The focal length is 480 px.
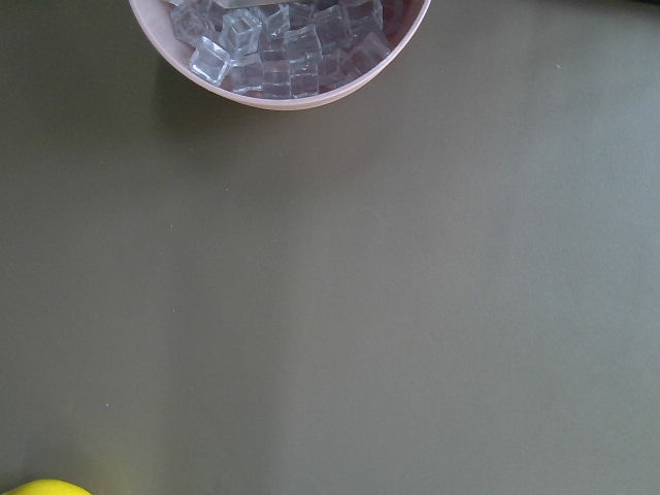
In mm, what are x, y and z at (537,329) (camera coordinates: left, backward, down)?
(-167, -386, 68)

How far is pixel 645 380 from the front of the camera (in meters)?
0.38

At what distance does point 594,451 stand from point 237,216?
1.138 feet

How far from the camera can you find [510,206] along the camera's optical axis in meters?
0.39

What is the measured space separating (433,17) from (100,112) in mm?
283

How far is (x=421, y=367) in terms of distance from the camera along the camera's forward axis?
387mm

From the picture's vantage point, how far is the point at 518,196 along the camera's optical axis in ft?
1.27

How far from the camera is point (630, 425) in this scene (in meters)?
0.39

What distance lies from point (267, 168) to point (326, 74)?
9.2 cm

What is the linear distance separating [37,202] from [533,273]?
409mm

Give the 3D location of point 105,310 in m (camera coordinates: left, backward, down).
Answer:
(0.185, -0.391, 0.053)

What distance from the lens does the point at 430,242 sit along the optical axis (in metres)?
0.39

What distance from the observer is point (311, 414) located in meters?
0.39

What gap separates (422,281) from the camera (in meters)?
0.39

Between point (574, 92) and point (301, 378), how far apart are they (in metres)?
0.32

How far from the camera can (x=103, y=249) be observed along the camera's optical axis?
0.39m

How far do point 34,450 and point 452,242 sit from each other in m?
0.38

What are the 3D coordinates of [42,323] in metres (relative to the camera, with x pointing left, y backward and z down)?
(0.237, -0.391, 0.064)
